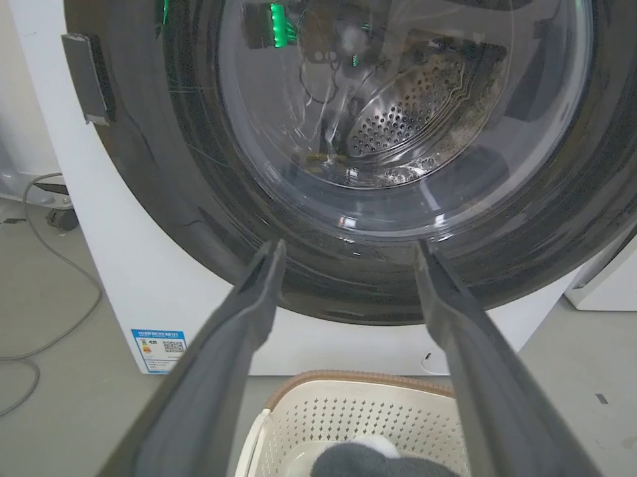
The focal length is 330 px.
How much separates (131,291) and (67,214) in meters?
0.59

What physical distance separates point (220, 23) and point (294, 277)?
0.24 m

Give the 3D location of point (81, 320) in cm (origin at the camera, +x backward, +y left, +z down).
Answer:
(-64.5, 44.3, 15.4)

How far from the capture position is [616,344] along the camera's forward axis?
2.151 ft

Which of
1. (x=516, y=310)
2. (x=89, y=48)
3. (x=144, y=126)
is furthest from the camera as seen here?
(x=516, y=310)

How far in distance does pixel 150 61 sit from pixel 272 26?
100 mm

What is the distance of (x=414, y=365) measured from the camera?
52.4 cm

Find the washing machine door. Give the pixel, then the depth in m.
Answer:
[152,199], 0.302 m

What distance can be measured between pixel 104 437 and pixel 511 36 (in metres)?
0.70

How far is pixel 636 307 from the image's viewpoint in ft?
2.33

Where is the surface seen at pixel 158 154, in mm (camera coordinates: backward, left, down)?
(-279, 132, -70)

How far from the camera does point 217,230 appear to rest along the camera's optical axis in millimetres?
326

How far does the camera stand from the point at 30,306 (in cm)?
66.7

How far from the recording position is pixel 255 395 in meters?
0.53

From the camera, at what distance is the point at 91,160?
31.4 cm

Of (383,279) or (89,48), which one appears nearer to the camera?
(89,48)

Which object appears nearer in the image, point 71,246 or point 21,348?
point 21,348

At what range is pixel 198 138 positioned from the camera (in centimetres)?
28.3
